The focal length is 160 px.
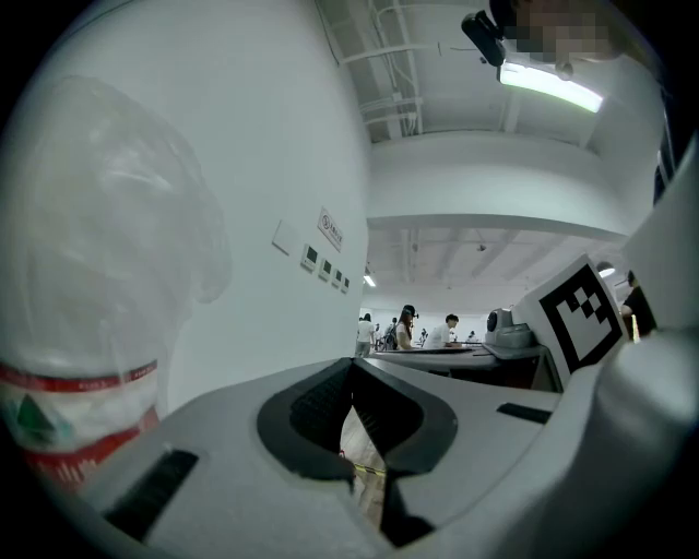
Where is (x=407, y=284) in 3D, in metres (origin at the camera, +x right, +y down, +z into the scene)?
(1.922, 0.203, 5.106)

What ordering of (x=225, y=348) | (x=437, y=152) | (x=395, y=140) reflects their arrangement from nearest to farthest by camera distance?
1. (x=225, y=348)
2. (x=437, y=152)
3. (x=395, y=140)

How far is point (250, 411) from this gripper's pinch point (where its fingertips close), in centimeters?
7.7

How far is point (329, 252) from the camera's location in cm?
79.8

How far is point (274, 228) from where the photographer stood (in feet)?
1.52

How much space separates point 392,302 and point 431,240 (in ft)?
7.66

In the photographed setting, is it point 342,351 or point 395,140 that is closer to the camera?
point 342,351

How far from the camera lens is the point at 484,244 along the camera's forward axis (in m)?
2.80

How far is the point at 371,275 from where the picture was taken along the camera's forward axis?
508.3cm

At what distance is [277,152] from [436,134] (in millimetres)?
2124

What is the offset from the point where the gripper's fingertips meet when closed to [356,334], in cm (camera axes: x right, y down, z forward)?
(5.9, 38.1, 111.5)

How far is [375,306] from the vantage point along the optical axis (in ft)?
16.66

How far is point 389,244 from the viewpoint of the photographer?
395.6cm

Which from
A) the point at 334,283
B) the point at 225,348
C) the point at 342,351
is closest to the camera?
the point at 225,348

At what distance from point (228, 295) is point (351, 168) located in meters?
1.12

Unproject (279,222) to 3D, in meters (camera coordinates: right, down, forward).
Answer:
(-0.214, -0.174, 0.477)

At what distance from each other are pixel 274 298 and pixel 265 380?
0.44 metres

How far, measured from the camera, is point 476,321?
4.19m

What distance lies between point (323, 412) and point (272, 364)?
486mm

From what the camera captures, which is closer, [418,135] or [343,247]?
[343,247]

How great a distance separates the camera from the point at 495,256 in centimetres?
300.6

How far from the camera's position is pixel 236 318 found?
1.162ft

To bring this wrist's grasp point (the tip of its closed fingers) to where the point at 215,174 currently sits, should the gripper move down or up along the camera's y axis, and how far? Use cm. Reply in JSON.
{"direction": "up", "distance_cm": 28.4}

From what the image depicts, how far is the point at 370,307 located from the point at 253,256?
4.93m

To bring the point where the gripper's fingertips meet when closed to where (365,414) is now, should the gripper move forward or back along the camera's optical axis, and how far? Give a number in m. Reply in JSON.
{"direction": "back", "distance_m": 0.025}

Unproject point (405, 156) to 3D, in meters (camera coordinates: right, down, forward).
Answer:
(0.633, -1.333, 1.516)

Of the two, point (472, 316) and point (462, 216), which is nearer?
point (462, 216)
